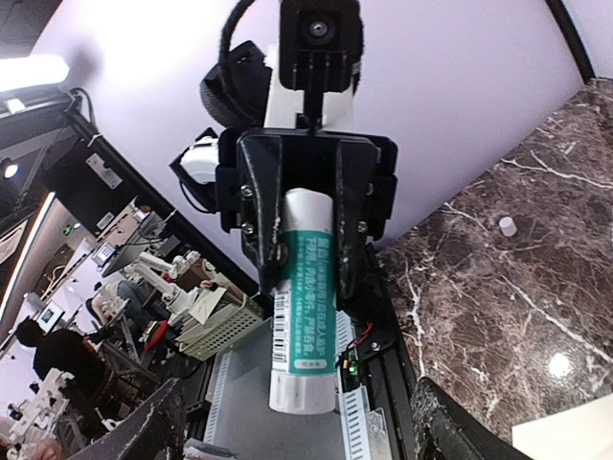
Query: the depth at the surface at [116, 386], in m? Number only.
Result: 2.207
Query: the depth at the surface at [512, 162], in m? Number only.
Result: 0.561
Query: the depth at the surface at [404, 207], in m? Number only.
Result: 0.698
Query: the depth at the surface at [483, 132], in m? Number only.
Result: 0.615
